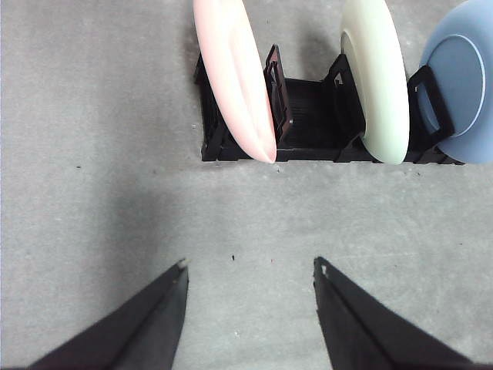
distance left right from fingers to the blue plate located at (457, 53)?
Right by 239 mm

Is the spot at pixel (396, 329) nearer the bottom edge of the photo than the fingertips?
Yes

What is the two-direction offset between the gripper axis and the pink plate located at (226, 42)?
Left by 20 mm and up by 80 mm

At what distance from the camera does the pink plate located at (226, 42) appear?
Roughly 263 mm

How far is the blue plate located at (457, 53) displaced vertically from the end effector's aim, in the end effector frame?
Up by 72 mm

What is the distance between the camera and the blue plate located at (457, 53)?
Roughly 410 mm

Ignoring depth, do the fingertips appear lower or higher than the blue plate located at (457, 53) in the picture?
Lower

